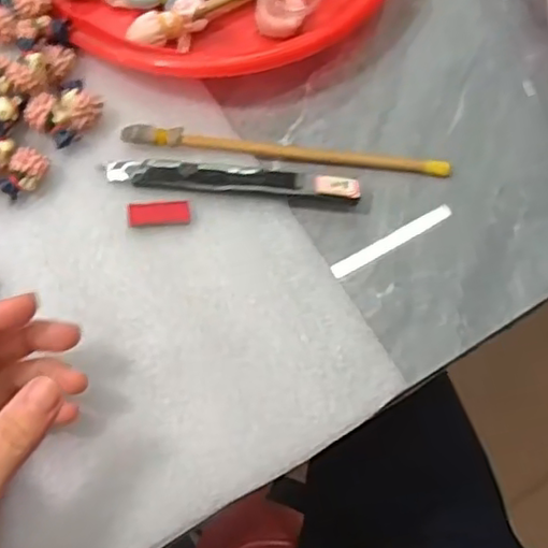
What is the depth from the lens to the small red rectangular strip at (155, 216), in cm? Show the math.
Opposite edges: (127, 216), (191, 212)
Real span across the view ~ 3.4 cm
Span in the image = sqrt((191 - 127)**2 + (216 - 212)**2) = 64 px
Focal length ~ 680 px
Depth = focal length * real span / span in the image = 680 * 3.4 / 64 = 36.1 cm
